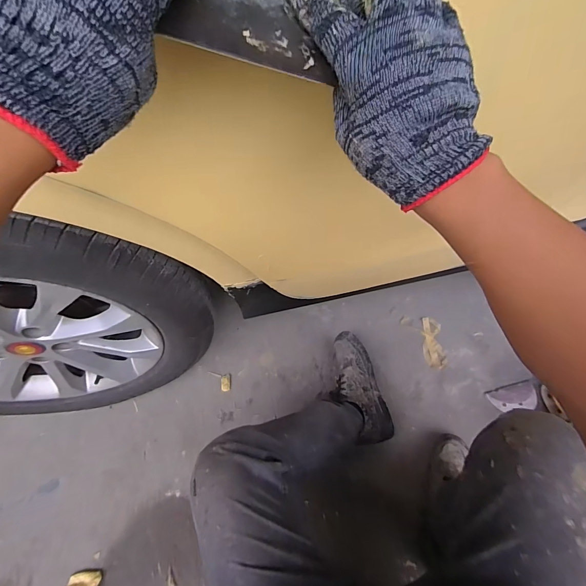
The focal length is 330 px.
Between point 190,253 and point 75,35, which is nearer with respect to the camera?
point 75,35

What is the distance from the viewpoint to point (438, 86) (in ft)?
0.59

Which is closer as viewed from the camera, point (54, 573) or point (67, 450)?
point (54, 573)

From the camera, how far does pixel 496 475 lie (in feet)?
1.34

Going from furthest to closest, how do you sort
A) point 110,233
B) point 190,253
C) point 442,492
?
point 442,492 > point 190,253 > point 110,233

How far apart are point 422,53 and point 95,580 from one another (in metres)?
0.95

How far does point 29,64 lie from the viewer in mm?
119

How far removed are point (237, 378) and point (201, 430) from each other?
149 mm

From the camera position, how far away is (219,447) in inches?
19.79

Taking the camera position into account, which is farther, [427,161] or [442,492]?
[442,492]

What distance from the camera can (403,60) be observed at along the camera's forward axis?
0.570 ft

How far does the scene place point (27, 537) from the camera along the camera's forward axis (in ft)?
2.31

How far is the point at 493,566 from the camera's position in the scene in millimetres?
393

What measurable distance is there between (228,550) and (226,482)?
0.08 m

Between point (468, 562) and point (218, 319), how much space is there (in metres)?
0.76

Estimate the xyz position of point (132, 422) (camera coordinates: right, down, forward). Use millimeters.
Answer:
(-397, 317, 820)

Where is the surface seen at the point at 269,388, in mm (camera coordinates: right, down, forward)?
(-61, 247, 867)

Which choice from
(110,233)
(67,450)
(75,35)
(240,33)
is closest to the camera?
(75,35)

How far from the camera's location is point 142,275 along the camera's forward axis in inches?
19.06

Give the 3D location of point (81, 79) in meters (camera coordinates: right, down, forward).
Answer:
(-0.086, -0.087, 0.129)

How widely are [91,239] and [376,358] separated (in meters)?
0.75

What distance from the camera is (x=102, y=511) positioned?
0.73m

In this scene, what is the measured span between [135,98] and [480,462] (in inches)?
21.00
